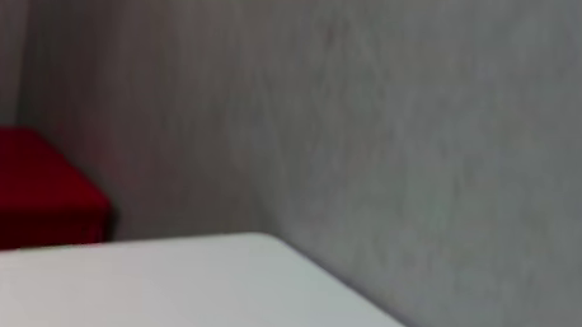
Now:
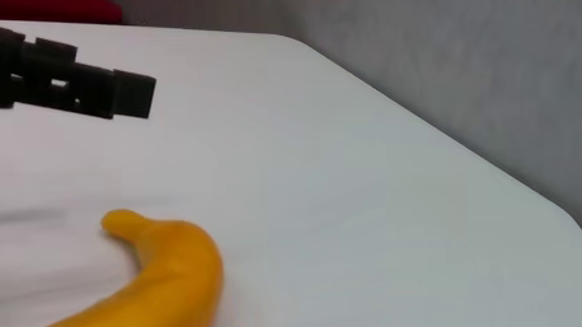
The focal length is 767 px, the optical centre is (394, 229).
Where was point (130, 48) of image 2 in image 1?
[108, 269]
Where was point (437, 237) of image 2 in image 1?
out of view
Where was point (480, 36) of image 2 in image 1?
[443, 241]
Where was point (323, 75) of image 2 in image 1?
[297, 274]
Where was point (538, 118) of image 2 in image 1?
[500, 322]
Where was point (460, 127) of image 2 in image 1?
[429, 325]
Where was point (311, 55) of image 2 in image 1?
[287, 251]
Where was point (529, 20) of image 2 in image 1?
[485, 231]
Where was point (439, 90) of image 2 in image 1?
[407, 289]
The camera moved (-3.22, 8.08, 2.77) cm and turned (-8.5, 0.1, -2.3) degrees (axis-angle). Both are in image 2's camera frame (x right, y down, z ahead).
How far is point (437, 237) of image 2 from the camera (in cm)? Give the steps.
In image 1: out of view, so can't triangulate
Estimated depth ≈ 54.8 cm
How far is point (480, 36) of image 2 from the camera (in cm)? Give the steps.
In image 1: (443, 241)
Lens distortion: small
With the camera's turn undone = (443, 241) rotated by (8.5, -0.1, 2.3) degrees = (444, 129)
Shift in y = 129 - 36 = 93 px
Pixels from centre = 129 - 229 = -100 px
Depth = (focal length × move down - pixels from centre × move ahead) / shift = (767 × 8.08 - (-100) × 2.77) / 93 = (6197.36 - (-277)) / 93 = 6474.36 / 93 = 69.6 cm
